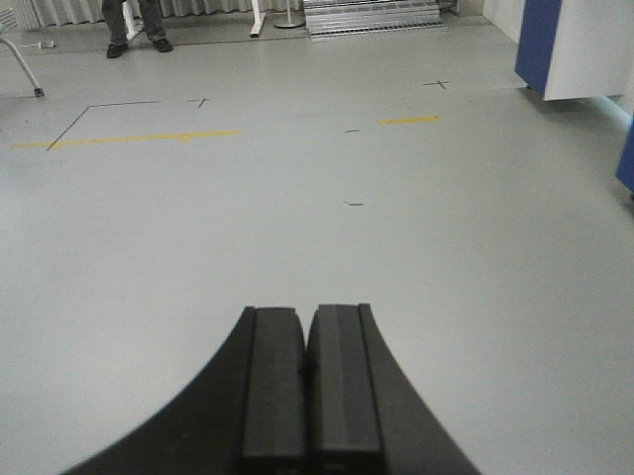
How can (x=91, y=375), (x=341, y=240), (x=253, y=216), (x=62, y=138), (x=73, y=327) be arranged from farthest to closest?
1. (x=62, y=138)
2. (x=253, y=216)
3. (x=341, y=240)
4. (x=73, y=327)
5. (x=91, y=375)

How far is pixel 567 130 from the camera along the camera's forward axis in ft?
6.922

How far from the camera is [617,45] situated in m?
2.011

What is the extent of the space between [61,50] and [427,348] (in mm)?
3794

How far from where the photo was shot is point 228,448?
92 mm

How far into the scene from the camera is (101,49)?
3.751m

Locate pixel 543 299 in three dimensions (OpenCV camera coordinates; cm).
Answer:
(63.1, 22.7, 130.8)

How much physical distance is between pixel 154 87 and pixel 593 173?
236.9 cm

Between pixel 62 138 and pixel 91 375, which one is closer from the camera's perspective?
pixel 91 375

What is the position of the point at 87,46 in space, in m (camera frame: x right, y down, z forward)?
(-1.733, -1.336, 3.897)

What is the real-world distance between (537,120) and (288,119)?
45.24 inches

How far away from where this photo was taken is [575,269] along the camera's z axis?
1.396 metres

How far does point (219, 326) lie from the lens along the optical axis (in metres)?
1.323

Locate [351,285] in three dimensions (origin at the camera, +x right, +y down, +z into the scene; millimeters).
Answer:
(130, 207, 1413)

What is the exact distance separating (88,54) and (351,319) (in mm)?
4072

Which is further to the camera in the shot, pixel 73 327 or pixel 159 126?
pixel 159 126

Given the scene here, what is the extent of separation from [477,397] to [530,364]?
0.535 feet

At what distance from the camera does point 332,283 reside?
4.684 ft

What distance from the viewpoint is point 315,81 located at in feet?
9.350

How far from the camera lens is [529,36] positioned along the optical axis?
7.506 feet

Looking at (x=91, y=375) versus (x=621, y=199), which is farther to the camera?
(x=621, y=199)

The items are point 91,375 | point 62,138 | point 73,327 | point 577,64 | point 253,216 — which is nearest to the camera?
point 91,375

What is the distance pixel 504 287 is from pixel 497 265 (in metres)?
0.091
